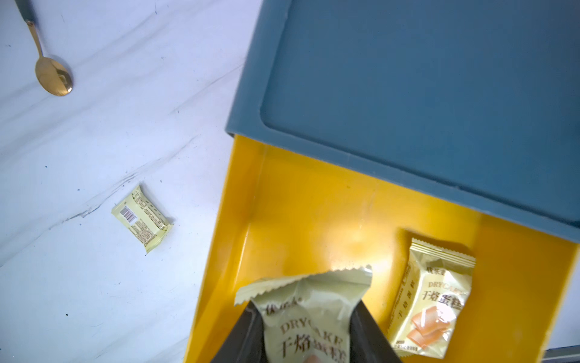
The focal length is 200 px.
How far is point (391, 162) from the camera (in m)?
0.09
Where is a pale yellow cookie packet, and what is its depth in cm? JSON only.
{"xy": [136, 212], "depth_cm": 28.9}
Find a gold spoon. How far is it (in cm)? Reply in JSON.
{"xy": [55, 72], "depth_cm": 28.1}
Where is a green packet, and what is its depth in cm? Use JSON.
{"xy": [304, 305], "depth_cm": 8.1}
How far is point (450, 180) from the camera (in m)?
0.09
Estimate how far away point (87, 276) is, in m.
0.29
